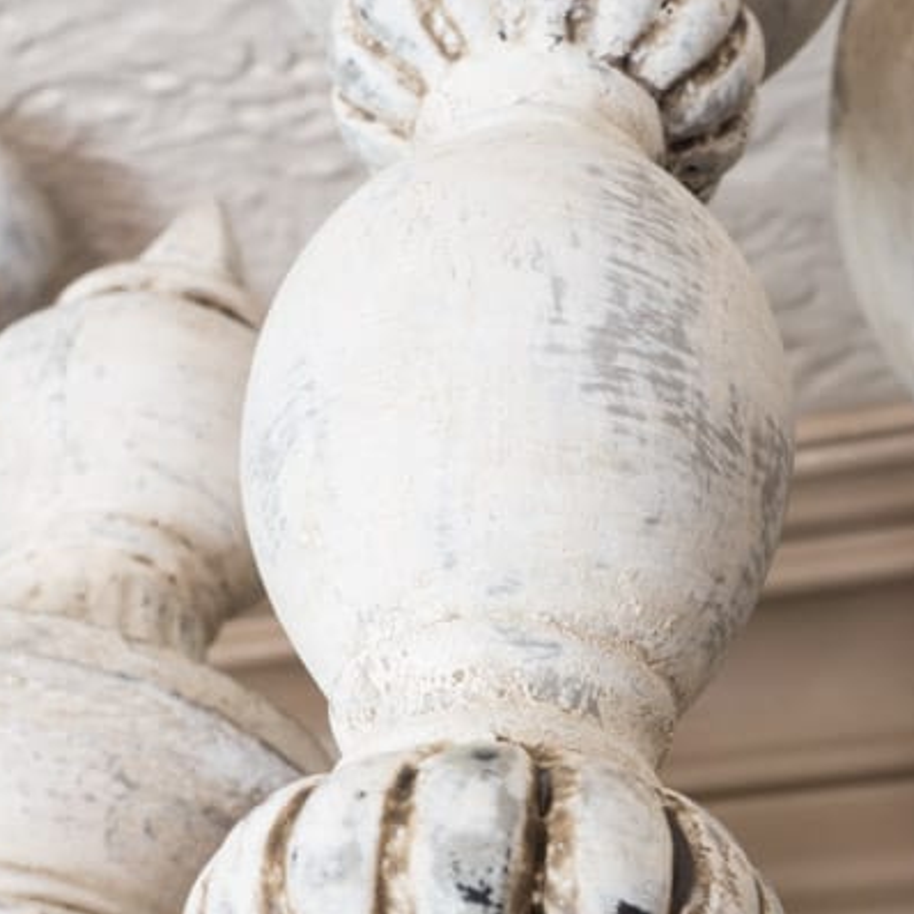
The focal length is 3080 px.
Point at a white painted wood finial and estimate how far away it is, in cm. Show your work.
Pixel: (120, 446)
Edges: (83, 616), (184, 212)
Size in the image = sqrt((184 - 83)**2 + (616 - 212)**2) = 416 px
Actual size ~ 7.7 cm
Distance from the camera = focal length * actual size / size in the image = 3080 * 7.7 / 416 = 57.0 cm
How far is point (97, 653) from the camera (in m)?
0.49
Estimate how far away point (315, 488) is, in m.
0.38
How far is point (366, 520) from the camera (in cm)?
37.4
